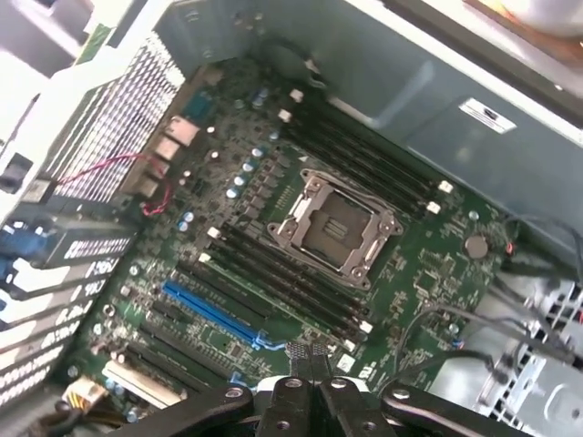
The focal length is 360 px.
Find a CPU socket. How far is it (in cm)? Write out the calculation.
Pixel: (337, 228)
Endpoints: (294, 204), (379, 251)
Size in the image = √((379 − 294)² + (251 − 204)²) = 97 px
True size ≈ 8.3 cm
Depth = focal length × true size / size in the image = 360 × 8.3 / 97 = 30.8 cm
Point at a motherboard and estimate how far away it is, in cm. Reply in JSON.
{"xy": [304, 231], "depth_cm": 30.3}
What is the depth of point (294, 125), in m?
0.311
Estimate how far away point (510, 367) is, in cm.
32.1
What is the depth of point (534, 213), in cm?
28.8
